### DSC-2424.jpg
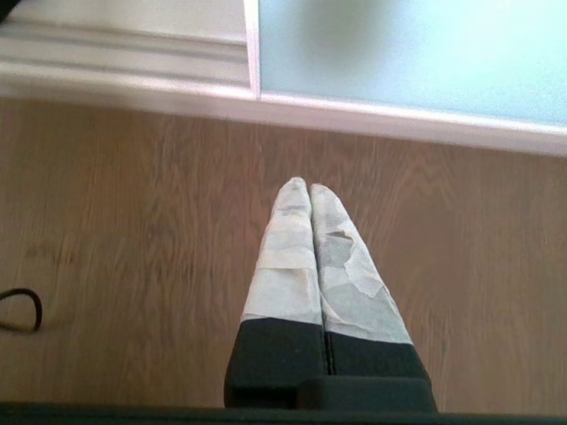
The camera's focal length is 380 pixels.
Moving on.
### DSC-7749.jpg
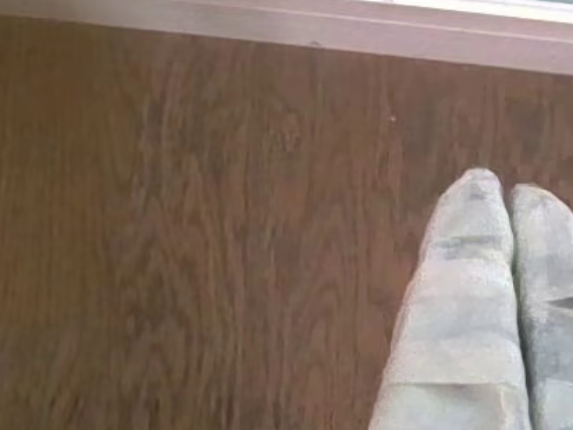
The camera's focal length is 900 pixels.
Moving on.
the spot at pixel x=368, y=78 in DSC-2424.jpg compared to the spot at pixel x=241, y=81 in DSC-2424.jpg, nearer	The spot at pixel x=368, y=78 in DSC-2424.jpg
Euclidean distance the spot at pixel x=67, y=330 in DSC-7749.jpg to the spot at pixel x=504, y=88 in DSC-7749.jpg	36.5 cm
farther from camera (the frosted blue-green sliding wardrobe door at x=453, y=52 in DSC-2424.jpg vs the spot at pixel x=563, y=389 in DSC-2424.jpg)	The spot at pixel x=563, y=389 in DSC-2424.jpg
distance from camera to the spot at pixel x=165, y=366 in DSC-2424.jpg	59.8 cm
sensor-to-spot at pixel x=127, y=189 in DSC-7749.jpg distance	67.6 cm
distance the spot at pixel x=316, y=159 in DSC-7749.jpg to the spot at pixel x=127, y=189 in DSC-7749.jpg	13.9 cm
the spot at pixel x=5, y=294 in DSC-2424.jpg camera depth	59.6 cm
